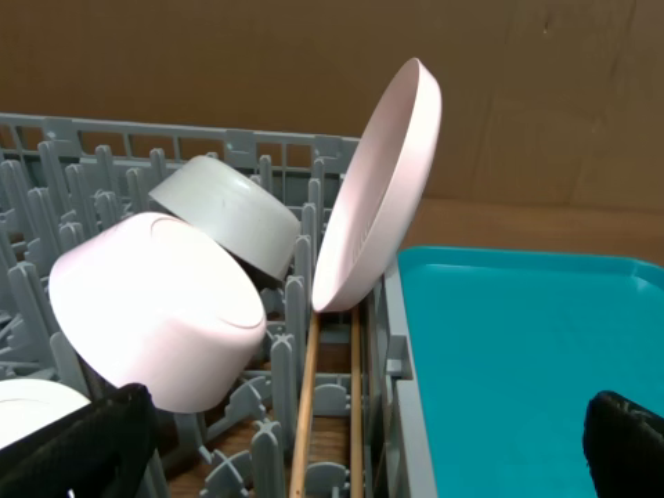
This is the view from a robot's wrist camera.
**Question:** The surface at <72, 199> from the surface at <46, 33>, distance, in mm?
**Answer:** 237mm.

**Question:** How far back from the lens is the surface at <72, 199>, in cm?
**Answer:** 44.0cm.

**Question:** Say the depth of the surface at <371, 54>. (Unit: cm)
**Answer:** 52.3cm.

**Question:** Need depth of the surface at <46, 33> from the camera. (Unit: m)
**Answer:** 0.539m.

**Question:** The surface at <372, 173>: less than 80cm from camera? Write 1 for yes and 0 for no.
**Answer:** 1

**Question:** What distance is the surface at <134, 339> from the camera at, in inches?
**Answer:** 8.3in.

